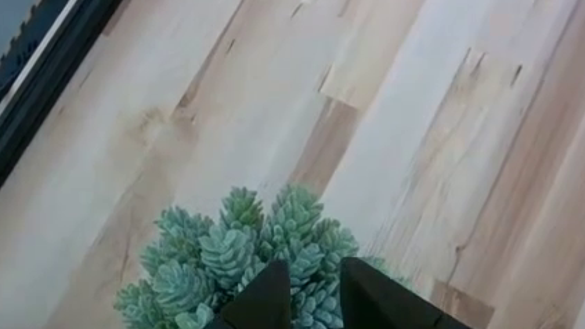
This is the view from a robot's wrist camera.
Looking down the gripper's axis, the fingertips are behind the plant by 0.063 meters.
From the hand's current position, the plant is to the left.
